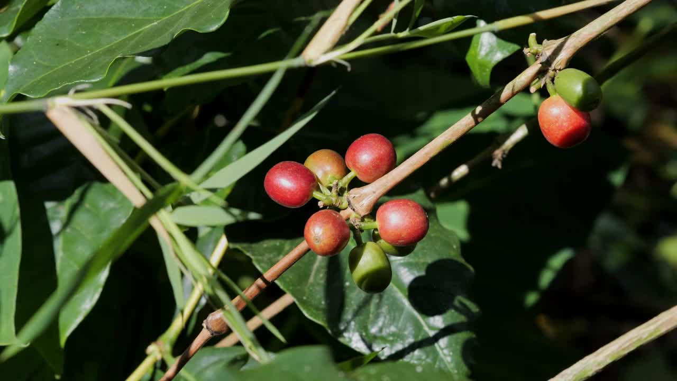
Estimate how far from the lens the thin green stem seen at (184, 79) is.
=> The distance from the camera to the thin green stem seen at (184, 79) is 9.6 in.
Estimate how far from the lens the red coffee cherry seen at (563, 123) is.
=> The distance from the camera to the red coffee cherry seen at (563, 123) is 10.3 in.
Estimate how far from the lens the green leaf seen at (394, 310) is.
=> The distance from the camera to the green leaf seen at (394, 310) is 12.8 in.
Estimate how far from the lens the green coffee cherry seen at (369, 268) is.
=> The distance from the camera to the green coffee cherry seen at (369, 268) is 10.2 in.
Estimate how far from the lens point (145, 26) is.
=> The distance from the camera to point (145, 26) is 12.5 in.
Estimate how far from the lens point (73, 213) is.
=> The distance from the camera to point (73, 213) is 13.6 in.
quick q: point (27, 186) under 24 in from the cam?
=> yes
